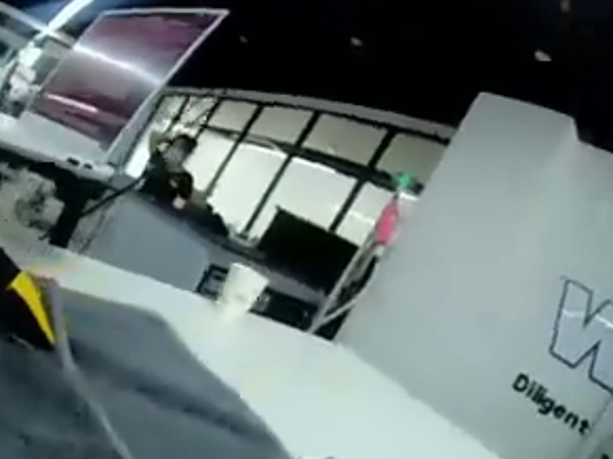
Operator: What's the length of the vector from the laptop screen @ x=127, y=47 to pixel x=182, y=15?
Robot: 0.093 m
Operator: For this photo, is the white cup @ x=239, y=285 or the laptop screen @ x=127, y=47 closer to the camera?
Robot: The laptop screen
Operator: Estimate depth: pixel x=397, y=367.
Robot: 2.631 m
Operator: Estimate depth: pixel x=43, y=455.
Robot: 0.169 m
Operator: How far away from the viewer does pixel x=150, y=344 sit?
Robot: 0.393 m
